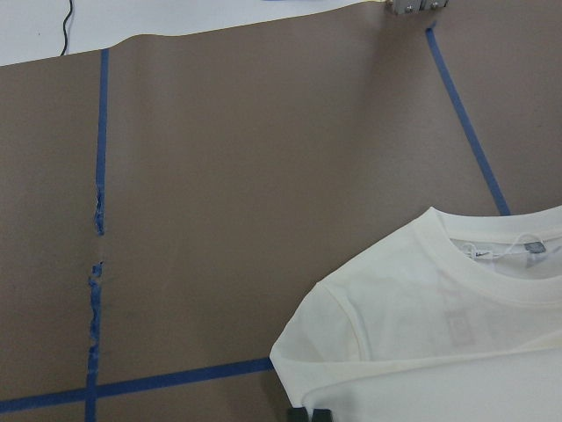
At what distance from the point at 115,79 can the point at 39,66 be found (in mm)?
107

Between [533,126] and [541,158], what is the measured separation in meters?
0.04

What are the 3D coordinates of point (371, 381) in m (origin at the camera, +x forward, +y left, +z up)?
(0.238, -0.052, -0.098)

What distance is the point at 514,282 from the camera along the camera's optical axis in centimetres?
36.1

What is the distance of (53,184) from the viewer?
44.0cm

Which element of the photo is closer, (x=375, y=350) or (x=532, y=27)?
(x=375, y=350)

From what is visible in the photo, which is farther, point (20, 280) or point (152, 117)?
point (152, 117)

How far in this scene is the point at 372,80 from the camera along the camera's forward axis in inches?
18.47

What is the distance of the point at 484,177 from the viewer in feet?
1.34

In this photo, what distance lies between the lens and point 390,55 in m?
0.48

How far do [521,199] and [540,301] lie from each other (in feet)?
0.33

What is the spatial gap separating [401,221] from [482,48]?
0.25 meters

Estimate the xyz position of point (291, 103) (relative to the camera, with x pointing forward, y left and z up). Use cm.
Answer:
(46.3, -1.1, 12.5)

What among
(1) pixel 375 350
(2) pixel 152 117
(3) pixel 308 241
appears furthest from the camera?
(2) pixel 152 117

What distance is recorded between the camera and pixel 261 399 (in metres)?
0.34

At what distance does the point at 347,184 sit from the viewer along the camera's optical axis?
41.6 cm

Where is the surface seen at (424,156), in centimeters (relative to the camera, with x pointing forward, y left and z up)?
(42.4, -14.8, 5.9)

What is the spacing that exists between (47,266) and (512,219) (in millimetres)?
451

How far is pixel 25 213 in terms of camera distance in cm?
42.7

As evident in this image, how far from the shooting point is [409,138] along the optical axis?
43.4cm

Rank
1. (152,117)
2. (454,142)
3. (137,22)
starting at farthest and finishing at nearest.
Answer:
(137,22)
(152,117)
(454,142)

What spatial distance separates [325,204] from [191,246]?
138 mm

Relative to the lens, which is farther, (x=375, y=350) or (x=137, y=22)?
(x=137, y=22)
